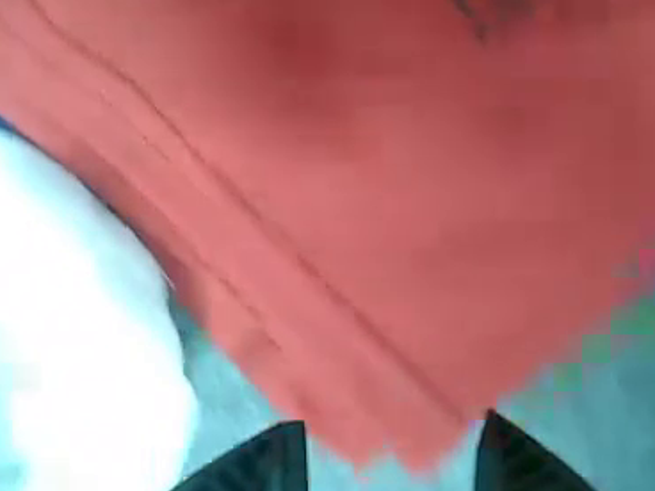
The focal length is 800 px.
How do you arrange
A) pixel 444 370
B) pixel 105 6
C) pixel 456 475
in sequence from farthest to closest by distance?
pixel 456 475 > pixel 444 370 > pixel 105 6

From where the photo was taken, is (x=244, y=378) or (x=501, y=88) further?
(x=244, y=378)

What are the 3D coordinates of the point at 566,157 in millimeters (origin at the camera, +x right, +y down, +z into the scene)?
(52, -19, 175)

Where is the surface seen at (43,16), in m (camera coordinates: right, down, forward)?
(-0.056, -0.045, 0.166)

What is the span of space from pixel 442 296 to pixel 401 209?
0.074 feet

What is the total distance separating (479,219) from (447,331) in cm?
2.7

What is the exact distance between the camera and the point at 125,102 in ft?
0.56

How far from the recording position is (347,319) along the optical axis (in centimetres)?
18.2

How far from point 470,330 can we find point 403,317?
1.6 cm

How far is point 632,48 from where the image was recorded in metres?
0.17

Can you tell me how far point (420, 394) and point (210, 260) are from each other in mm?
58

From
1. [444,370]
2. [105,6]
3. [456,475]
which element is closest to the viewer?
[105,6]

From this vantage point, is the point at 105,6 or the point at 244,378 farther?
the point at 244,378

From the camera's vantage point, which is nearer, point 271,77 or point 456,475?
point 271,77

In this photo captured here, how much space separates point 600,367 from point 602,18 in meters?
0.08

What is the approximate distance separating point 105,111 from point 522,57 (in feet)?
0.29

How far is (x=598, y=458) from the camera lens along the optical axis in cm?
20.6

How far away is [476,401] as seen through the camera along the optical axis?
189 millimetres

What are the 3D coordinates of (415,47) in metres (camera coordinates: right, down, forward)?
(0.018, -0.041, 0.170)

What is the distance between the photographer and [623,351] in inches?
7.76

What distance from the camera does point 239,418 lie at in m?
0.20

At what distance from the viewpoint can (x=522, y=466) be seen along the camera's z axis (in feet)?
0.39

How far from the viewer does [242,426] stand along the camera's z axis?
0.20 m
